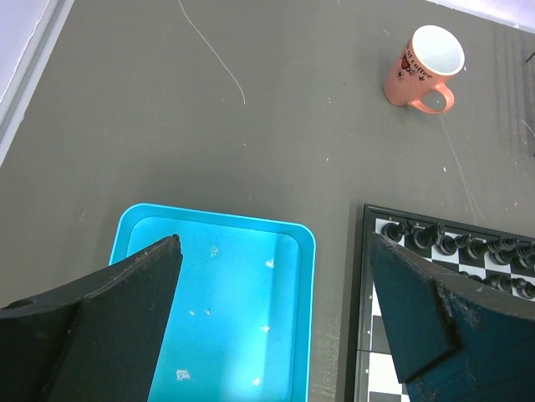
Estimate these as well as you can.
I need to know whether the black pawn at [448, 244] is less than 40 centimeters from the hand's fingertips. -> yes
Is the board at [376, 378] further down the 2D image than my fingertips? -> yes
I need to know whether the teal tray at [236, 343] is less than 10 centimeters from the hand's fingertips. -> no
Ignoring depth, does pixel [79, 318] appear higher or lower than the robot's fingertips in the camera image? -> lower
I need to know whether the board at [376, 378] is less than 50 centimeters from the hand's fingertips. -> yes
